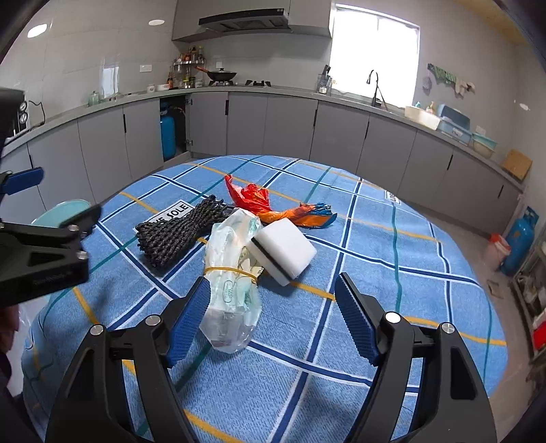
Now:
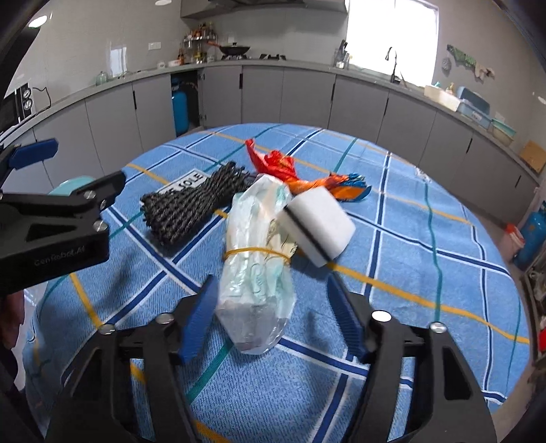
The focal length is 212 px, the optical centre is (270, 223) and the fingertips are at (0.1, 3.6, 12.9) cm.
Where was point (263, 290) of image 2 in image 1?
[233, 301]
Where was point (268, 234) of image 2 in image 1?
[240, 258]
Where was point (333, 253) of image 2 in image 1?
[293, 274]
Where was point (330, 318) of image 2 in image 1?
[292, 326]
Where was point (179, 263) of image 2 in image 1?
[168, 282]
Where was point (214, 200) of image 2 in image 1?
[197, 229]
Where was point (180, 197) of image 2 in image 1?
[169, 226]
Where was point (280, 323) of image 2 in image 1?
[248, 329]
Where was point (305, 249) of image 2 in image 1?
[270, 271]
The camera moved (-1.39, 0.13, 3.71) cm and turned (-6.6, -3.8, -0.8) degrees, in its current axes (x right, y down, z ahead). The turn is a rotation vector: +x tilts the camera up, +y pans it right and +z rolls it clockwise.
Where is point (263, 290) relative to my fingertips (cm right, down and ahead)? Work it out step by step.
Same point in image 1: (233, 301)
Lens distortion: too large to triangulate
Estimated depth ≈ 11.3 cm
Right of the camera = (x - centre x) * depth / focal length = (263 - 270) * 11.3 / 212 = -0.4 cm
Down from the camera = (y - centre y) * depth / focal length = (290 - 223) * 11.3 / 212 = 3.6 cm
Offset = (right, down, depth) - fingertips = (-0.4, 3.6, 11.3) - (0.1, 3.6, 12.9) = (-0.5, 0.0, -1.6) cm
Would closing now pinch that exact spot? yes
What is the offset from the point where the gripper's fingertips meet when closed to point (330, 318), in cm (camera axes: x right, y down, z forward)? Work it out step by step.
Same point in image 1: (292, 326)
Lens distortion: too large to triangulate
Estimated depth ≈ 13.8 cm
Right of the camera ≈ 4.4 cm
Down from the camera ≈ 6.9 cm
Offset = (right, down, depth) - fingertips = (4.4, 6.9, 13.8) - (0.1, 3.6, 12.9) = (4.3, 3.3, 0.9) cm
Would closing now pinch that exact spot? no
